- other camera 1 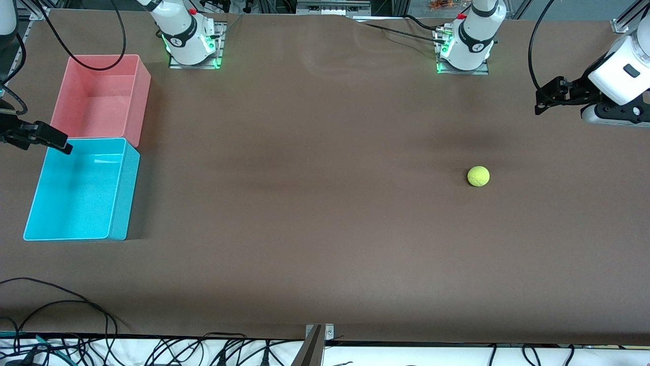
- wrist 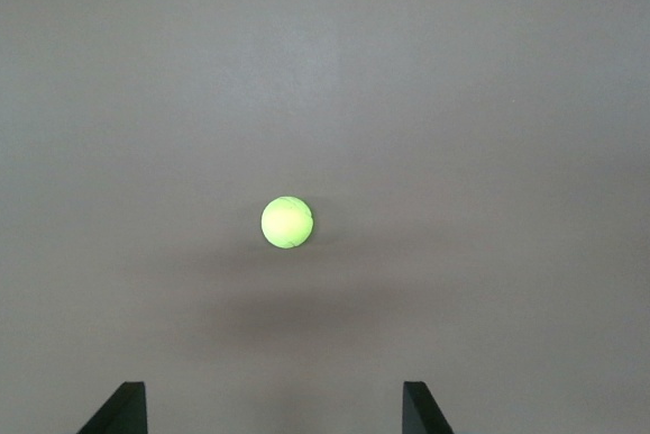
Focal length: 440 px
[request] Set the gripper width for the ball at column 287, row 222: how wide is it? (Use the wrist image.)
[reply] 6.6cm
